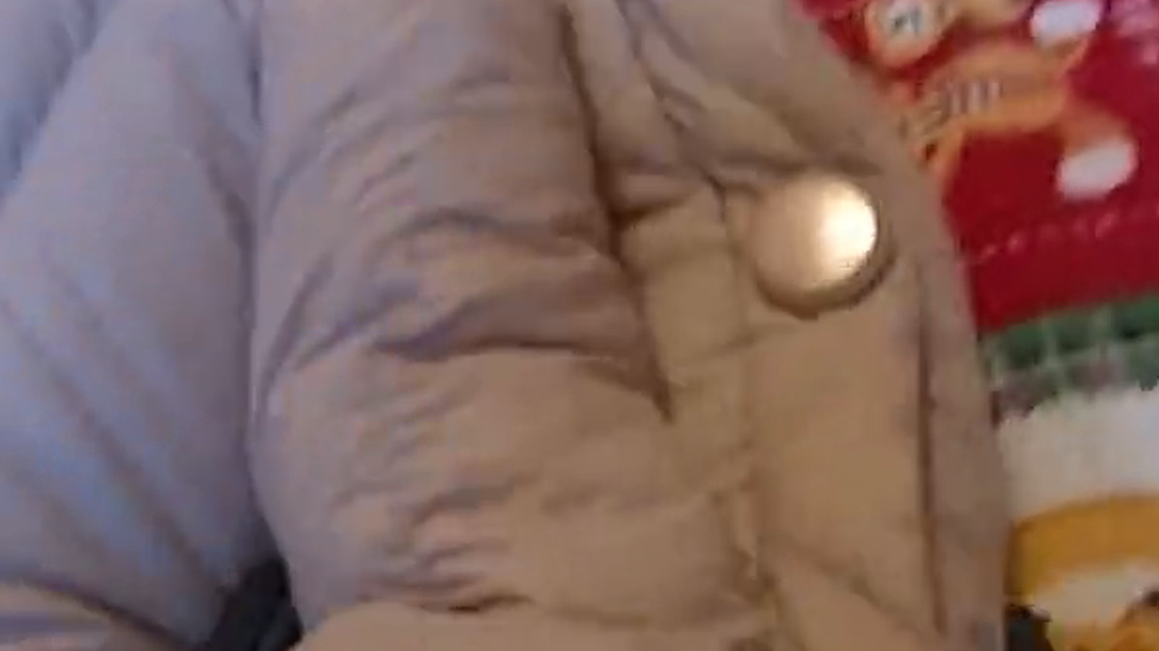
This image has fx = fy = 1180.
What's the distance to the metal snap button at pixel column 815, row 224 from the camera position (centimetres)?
About 11.3 cm from the camera.
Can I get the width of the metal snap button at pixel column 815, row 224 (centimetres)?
Something like 1.4 cm.
